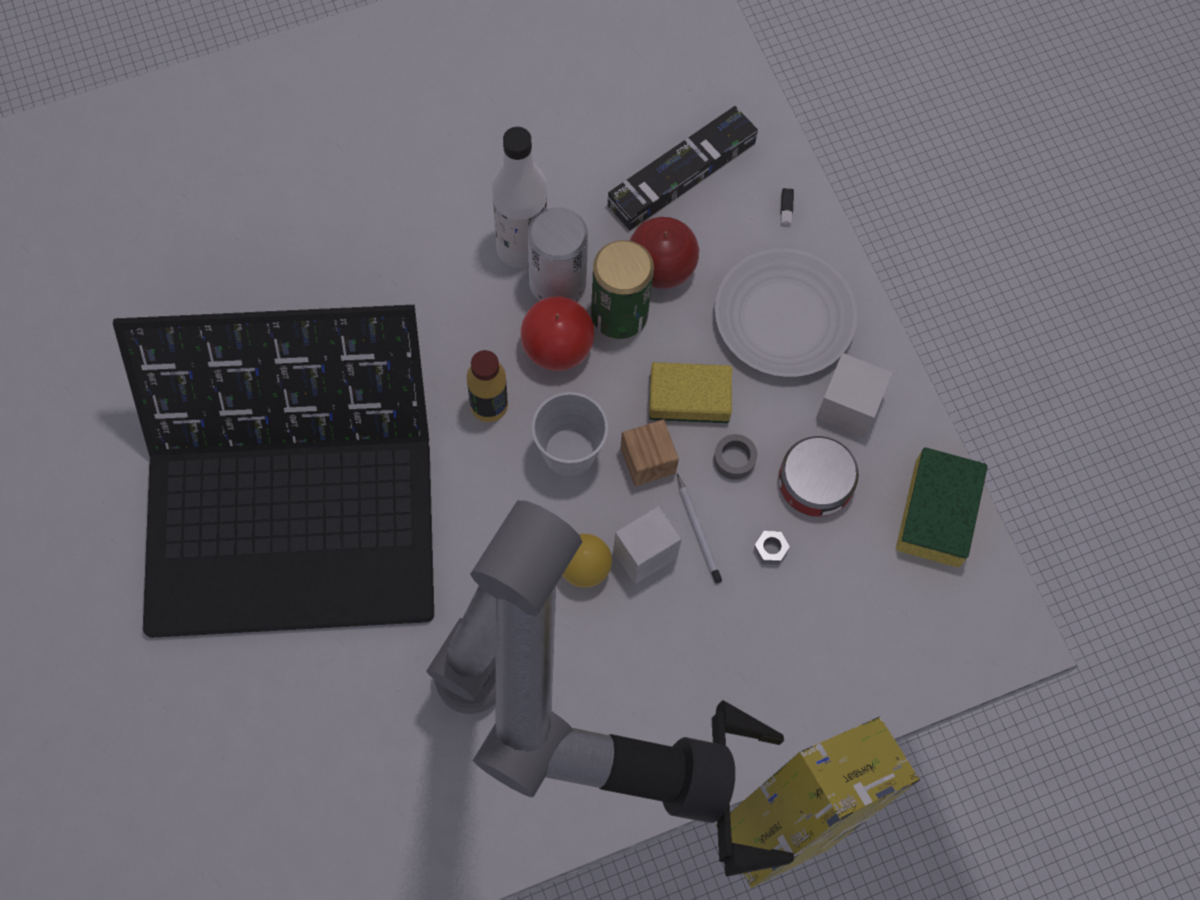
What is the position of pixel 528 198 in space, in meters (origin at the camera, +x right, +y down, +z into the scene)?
(-0.077, -0.272, 1.714)

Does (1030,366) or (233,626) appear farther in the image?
(1030,366)

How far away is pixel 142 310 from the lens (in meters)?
1.819

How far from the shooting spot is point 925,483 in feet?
5.658

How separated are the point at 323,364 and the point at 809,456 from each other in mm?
534

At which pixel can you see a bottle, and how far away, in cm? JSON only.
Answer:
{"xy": [517, 197], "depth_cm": 171.0}

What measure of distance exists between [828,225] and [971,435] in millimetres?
809

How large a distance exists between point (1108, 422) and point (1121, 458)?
0.064 m

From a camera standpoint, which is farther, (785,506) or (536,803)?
(785,506)

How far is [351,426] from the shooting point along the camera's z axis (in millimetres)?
1733

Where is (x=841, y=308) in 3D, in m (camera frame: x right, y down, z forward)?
(0.278, -0.163, 1.826)

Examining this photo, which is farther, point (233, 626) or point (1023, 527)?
point (1023, 527)

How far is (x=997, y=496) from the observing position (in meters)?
2.541

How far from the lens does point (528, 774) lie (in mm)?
1239

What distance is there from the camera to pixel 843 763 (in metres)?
1.294

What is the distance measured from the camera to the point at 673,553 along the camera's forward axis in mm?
1698

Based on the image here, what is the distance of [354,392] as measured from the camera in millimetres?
1699

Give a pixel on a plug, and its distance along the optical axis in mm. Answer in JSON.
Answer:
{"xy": [787, 206], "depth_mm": 1874}

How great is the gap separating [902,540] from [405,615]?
53.8 cm
